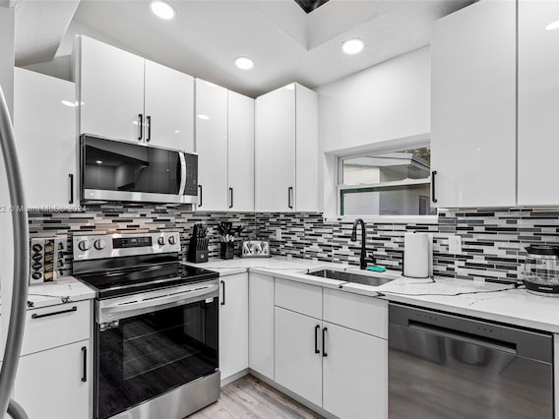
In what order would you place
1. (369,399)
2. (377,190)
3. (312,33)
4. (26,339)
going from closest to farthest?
(26,339)
(369,399)
(312,33)
(377,190)

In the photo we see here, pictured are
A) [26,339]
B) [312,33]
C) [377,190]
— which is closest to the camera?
[26,339]

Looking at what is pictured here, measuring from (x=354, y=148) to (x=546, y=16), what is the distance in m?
1.31

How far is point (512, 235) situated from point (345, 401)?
4.49 ft

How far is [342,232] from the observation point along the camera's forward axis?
8.64ft

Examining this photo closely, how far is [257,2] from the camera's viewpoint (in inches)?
70.8

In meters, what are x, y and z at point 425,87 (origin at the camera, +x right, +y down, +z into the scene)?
(0.98, -0.82, 2.13)

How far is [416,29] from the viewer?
194 cm

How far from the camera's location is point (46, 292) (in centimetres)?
162

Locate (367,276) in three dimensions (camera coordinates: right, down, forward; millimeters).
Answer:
(622, 477, 2239)

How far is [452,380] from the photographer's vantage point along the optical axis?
4.77 feet

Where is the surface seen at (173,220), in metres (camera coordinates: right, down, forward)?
(-0.90, 0.10, 2.67)

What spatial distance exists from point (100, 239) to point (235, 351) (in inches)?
49.8

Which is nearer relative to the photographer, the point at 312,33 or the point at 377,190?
the point at 312,33

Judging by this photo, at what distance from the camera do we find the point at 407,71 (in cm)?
222

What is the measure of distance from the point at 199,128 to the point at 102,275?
127 centimetres

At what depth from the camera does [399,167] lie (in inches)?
96.8

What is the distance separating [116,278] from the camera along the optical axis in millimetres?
1967

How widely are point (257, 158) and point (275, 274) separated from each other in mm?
1128

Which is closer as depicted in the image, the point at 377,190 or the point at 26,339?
the point at 26,339

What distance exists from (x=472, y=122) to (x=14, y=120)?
2415 millimetres

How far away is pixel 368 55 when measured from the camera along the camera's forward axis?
2249mm
